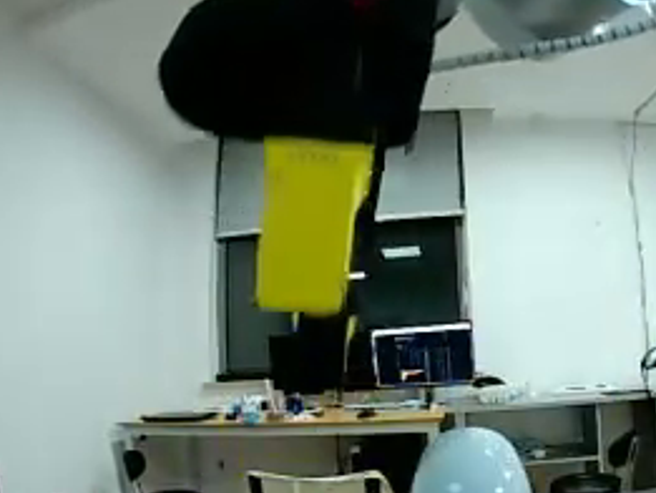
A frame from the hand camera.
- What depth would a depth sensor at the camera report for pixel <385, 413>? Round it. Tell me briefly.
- About 2.3 m from the camera.
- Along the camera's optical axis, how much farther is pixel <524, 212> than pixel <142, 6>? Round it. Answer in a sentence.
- My estimate is 0.9 m.
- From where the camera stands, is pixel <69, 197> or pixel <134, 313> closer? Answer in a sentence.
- Pixel <69, 197> is closest.
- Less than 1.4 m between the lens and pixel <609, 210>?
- No.
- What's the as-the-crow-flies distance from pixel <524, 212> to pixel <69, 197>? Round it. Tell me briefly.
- About 2.5 m apart.
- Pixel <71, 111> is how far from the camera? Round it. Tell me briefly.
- Roughly 2.5 m from the viewpoint.
